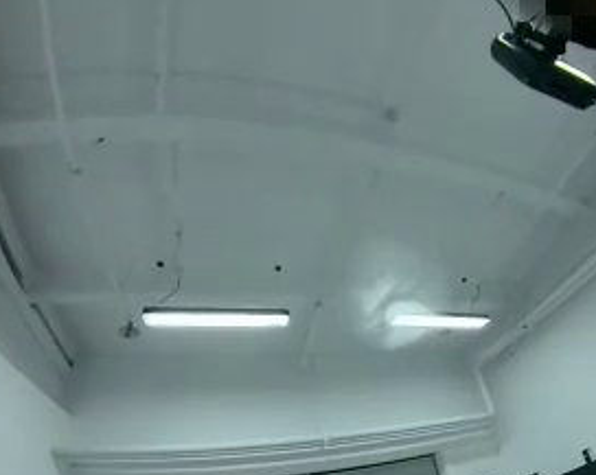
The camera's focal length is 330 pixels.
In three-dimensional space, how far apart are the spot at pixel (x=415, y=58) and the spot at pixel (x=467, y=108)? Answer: 584 millimeters.
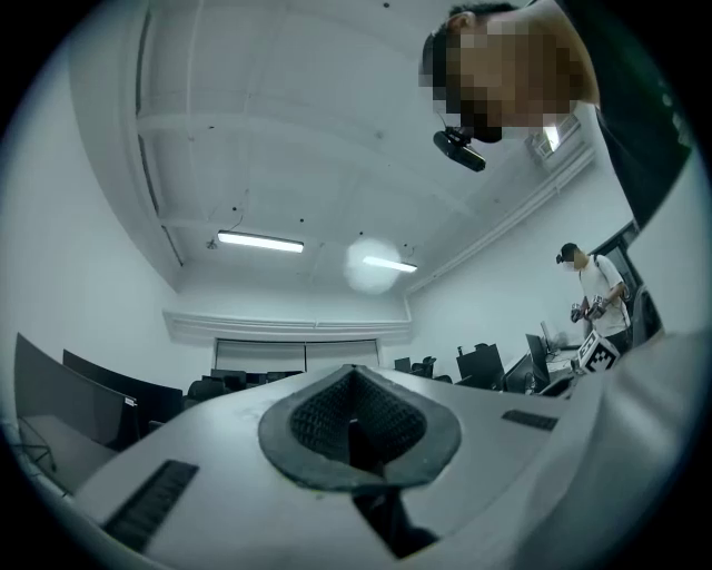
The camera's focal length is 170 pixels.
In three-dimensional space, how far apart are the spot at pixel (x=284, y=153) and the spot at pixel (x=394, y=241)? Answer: 2480 millimeters.
